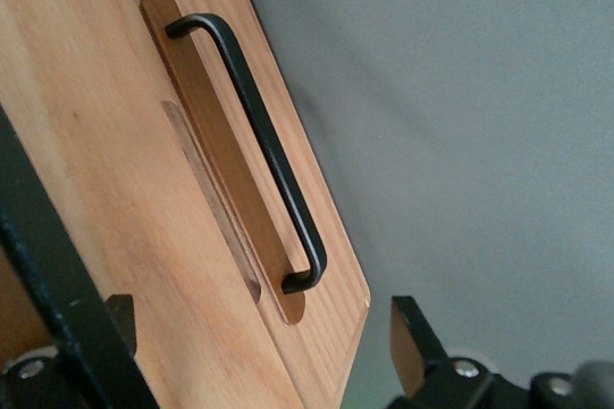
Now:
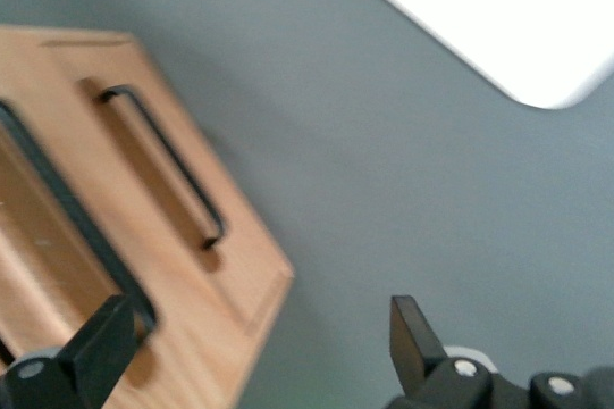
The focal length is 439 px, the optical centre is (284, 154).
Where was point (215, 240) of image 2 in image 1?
[306, 281]
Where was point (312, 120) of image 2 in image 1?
[460, 115]
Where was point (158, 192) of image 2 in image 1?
[237, 198]
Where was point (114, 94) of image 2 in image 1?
[190, 27]
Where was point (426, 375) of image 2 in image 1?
on the gripper
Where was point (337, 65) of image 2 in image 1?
[527, 41]
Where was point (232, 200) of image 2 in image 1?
[317, 199]
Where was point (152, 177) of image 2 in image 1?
[231, 172]
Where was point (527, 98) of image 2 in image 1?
out of view
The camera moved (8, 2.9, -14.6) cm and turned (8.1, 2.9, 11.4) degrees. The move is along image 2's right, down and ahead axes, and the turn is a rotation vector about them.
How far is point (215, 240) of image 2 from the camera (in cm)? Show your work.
In image 1: (306, 281)
Lens distortion: small
Without the rotation = (306, 281) rotated by (-8.1, -2.9, -11.4) degrees = (317, 346)
Parallax in y = 346 - 240 = 106 px
Pixels from centre = 346 - 154 = 192 px
Depth = (focal length * move down - pixels from centre * move ahead) / parallax = (439 * 2.9 - 192 * (-14.6)) / 106 = (1273.1 - (-2803.2)) / 106 = 4076.3 / 106 = 38.5 cm
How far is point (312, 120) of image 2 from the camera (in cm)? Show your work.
In image 1: (460, 115)
Lens distortion: small
Without the rotation = (460, 115) rotated by (-8.1, -2.9, -11.4) degrees = (429, 146)
Parallax in x = 429 - 312 = 117 px
Pixels from centre = 429 - 284 = 145 px
Depth = (focal length * move right - pixels from centre * move ahead) / parallax = (439 * 8 - 145 * (-14.6)) / 117 = (3512 - (-2117)) / 117 = 5629 / 117 = 48.1 cm
